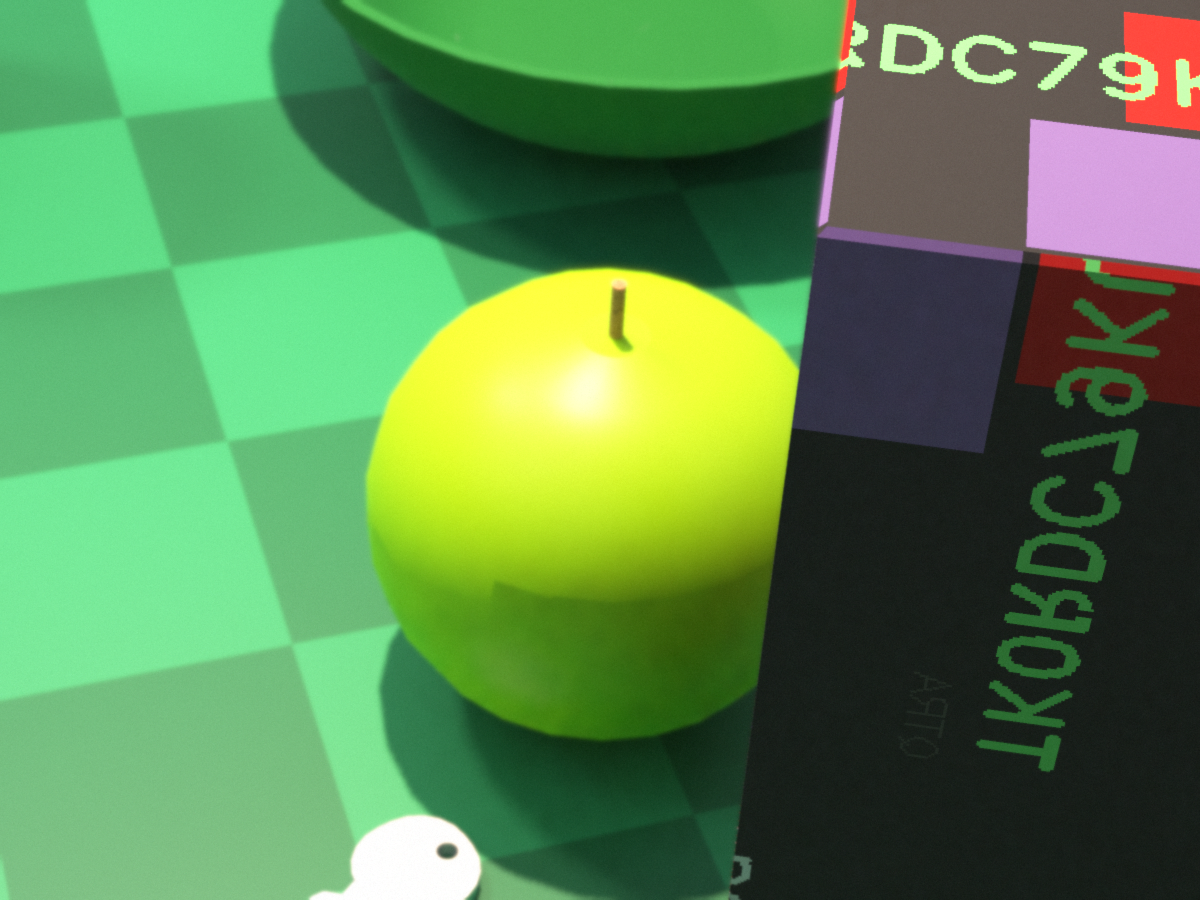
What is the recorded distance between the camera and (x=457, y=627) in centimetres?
40.3

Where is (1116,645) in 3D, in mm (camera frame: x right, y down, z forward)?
(55, 21, 273)

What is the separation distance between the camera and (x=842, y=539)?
0.881ft

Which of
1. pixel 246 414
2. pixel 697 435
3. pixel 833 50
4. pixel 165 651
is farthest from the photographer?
pixel 833 50

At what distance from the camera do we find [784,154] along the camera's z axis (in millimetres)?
569

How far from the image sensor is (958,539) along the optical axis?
10.48 inches

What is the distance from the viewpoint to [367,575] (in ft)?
1.52

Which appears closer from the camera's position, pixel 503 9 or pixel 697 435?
pixel 697 435

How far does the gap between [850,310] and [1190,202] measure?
1.36 inches

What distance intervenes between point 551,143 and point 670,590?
6.77 inches

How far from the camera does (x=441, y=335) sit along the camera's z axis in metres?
0.42

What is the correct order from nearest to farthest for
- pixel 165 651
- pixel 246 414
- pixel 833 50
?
1. pixel 165 651
2. pixel 246 414
3. pixel 833 50

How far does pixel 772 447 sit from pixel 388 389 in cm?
12.3

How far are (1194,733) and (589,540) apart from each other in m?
0.13

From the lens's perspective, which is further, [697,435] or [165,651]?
[165,651]

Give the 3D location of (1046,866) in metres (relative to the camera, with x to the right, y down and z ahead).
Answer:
(0.052, 0.048, 0.298)

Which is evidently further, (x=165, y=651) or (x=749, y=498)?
(x=165, y=651)

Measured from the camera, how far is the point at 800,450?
26.1 cm

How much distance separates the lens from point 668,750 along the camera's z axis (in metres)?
0.44

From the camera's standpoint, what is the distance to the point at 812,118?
0.54 m

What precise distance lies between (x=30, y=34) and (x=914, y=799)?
0.36 meters

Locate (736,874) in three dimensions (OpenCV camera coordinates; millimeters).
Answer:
(16, 50, 307)

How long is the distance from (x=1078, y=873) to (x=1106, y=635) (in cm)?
3.9
